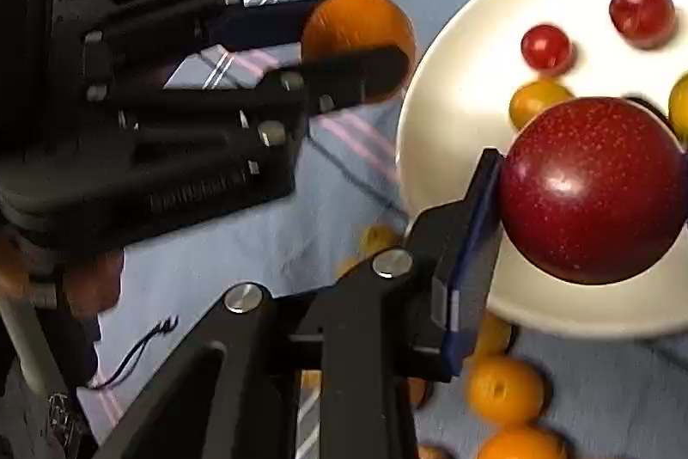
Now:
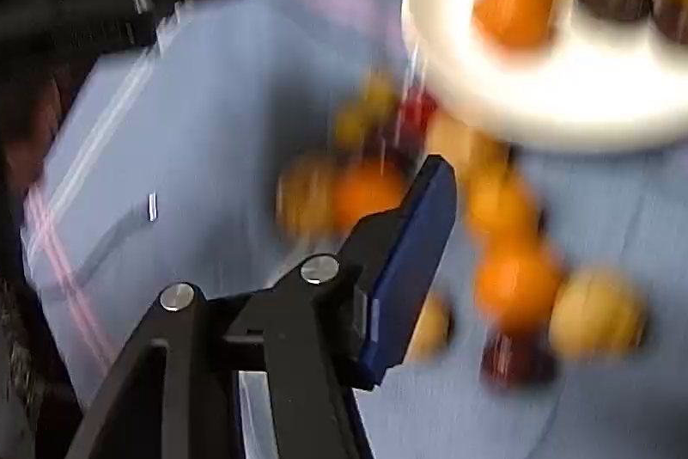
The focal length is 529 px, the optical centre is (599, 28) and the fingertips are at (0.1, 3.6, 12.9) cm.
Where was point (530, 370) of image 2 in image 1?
out of view
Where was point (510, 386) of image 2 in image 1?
out of view
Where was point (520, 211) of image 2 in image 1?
[520, 396]
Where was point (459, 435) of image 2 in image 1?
out of view
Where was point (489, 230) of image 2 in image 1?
[489, 416]
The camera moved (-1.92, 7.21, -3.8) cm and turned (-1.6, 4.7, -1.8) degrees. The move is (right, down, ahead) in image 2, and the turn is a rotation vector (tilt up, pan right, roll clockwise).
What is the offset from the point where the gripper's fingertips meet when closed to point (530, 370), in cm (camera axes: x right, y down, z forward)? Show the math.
Match in image 1: out of view, so can't triangulate
Depth by eye ≈ 18.5 cm
Right of the camera ≈ -2.9 cm
Down from the camera ≈ 14.2 cm
Offset = (right, down, depth) - fingertips = (-2.9, 14.2, 18.5) - (0.1, 3.6, 12.9) = (-3.0, 10.6, 5.6) cm
Between the fingers? no
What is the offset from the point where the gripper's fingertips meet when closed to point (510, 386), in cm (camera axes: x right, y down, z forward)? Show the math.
Match in image 1: out of view, so can't triangulate
Depth by eye ≈ 19.5 cm
Right of the camera ≈ -4.0 cm
Down from the camera ≈ 16.0 cm
Offset = (right, down, depth) - fingertips = (-4.0, 16.0, 19.5) - (0.1, 3.6, 12.9) = (-4.1, 12.4, 6.6) cm
Between the fingers? no
